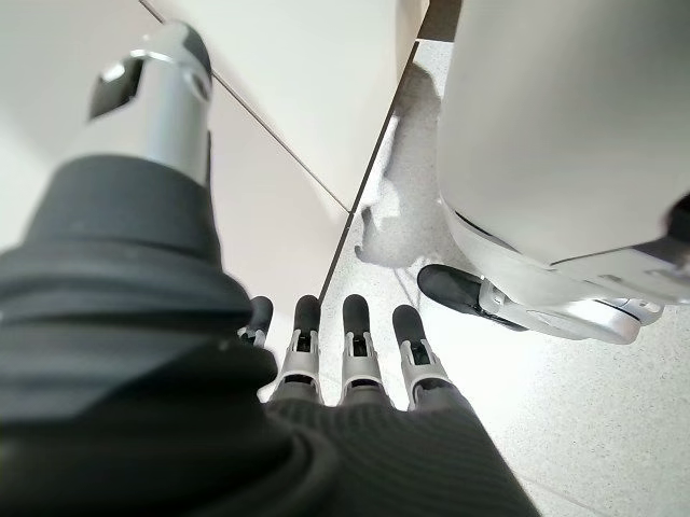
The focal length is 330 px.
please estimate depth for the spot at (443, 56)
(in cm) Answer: The spot at (443, 56) sits about 67.2 cm away.
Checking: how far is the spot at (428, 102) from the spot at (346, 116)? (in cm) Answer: Somewhere around 28.7 cm.
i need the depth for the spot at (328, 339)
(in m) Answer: Around 0.653 m.
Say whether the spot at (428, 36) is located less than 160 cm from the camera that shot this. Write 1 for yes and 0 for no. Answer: 1
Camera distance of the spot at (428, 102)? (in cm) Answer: Approximately 66.8 cm.
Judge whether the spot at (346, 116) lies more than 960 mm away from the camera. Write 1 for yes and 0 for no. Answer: 0
